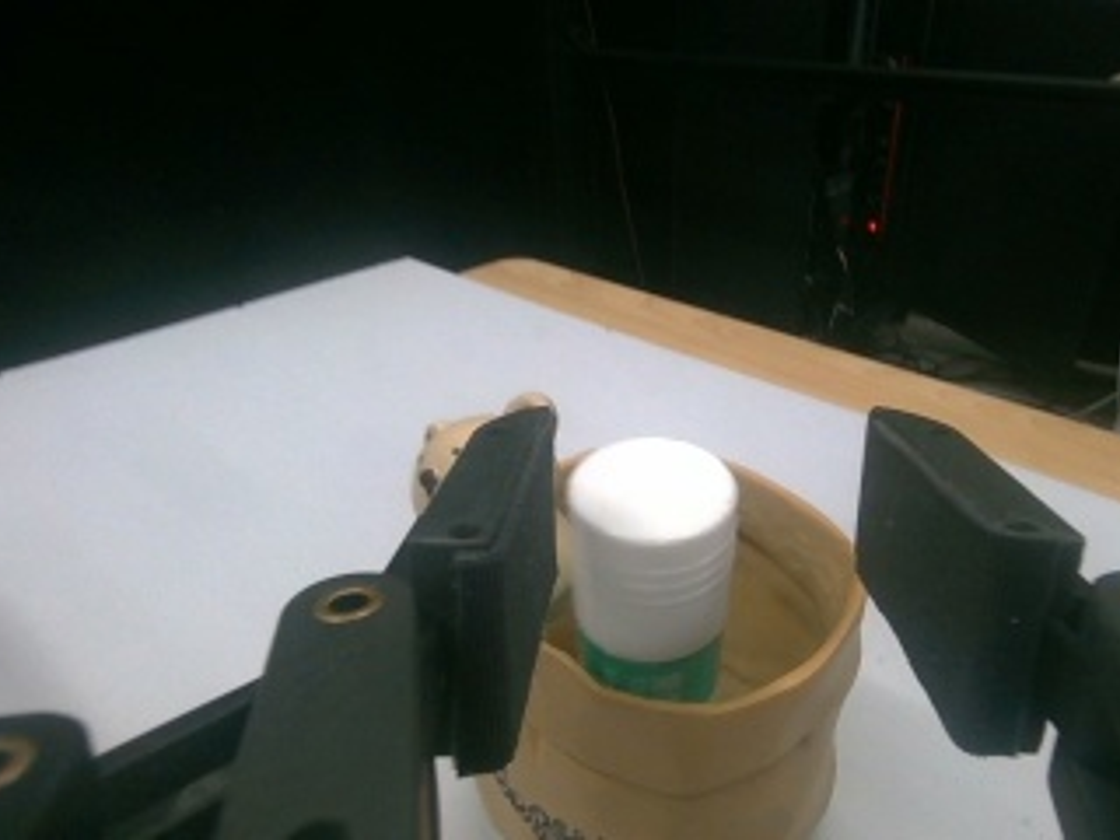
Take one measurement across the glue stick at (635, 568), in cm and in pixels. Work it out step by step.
Physical size ≈ 2.3 cm
Edges: (579, 568), (729, 568)
Apparent size = 729 - 579 = 150 px
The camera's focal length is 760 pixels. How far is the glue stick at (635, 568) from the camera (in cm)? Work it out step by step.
Distance = focal length * physical size / apparent size = 760 * 2.3 / 150 = 11.7 cm
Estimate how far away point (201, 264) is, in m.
0.95
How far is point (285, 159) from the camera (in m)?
1.00
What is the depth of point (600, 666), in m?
0.12
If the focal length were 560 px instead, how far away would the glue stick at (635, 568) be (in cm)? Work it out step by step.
Distance = focal length * physical size / apparent size = 560 * 2.3 / 150 = 8.6 cm
